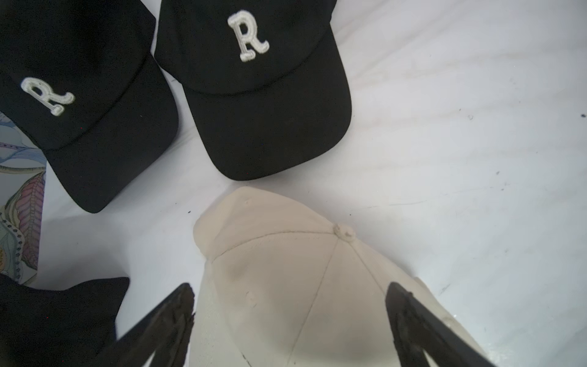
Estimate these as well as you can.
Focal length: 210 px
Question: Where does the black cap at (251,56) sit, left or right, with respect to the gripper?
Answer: My answer: left.

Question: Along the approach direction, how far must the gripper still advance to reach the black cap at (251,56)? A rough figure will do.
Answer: I'd say 133 mm.

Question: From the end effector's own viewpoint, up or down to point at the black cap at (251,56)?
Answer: The gripper should go up.

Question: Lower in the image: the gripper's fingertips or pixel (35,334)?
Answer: Pixel (35,334) is lower in the image.

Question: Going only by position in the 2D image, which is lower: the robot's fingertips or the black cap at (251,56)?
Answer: In the 2D image, the robot's fingertips appear lower than the black cap at (251,56).

